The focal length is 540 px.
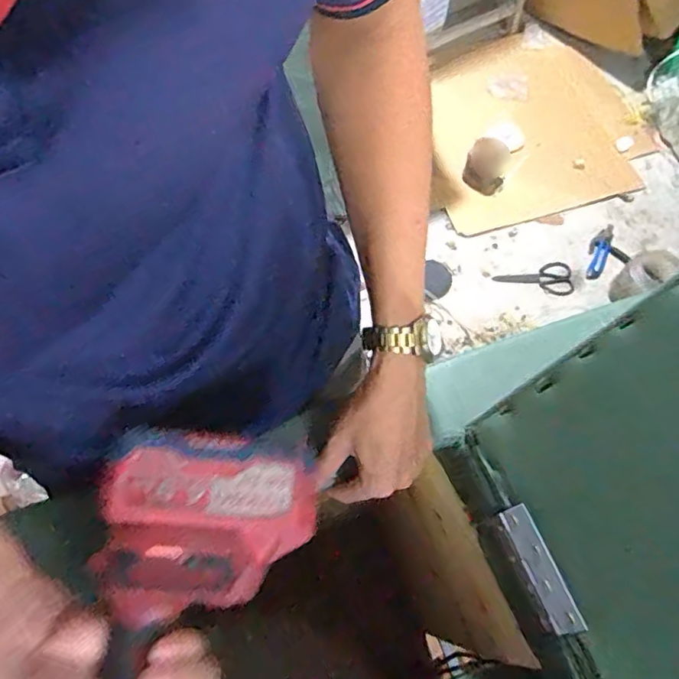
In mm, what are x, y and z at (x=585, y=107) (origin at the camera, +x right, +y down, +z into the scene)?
(762, -719, 1682)

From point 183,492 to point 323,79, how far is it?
286 millimetres

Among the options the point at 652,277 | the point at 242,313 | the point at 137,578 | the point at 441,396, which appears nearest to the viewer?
the point at 137,578

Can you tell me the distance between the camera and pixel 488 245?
1.488 meters

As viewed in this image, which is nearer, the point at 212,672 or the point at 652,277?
the point at 212,672

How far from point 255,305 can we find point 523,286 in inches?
47.41

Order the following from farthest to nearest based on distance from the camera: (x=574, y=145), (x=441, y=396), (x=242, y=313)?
(x=574, y=145) > (x=441, y=396) > (x=242, y=313)

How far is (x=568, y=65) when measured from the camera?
171.9 cm

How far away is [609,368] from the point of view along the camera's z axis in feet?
1.196

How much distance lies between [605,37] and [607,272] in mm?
781

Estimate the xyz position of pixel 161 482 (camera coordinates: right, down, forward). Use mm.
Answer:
(-97, 78, 296)

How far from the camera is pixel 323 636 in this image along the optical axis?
603 mm

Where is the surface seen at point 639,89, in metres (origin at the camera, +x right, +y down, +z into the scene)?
(0.910, -0.759, 1.646)

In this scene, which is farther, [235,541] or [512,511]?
[512,511]

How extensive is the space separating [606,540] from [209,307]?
316 mm

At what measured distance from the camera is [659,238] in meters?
1.442

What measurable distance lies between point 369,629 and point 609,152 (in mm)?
1537

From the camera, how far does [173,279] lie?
0.283 m

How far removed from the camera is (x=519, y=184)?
5.209 feet

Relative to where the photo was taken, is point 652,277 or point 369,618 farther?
point 652,277

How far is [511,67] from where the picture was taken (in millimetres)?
1727

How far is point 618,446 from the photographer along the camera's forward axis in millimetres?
371

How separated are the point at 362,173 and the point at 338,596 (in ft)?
1.608
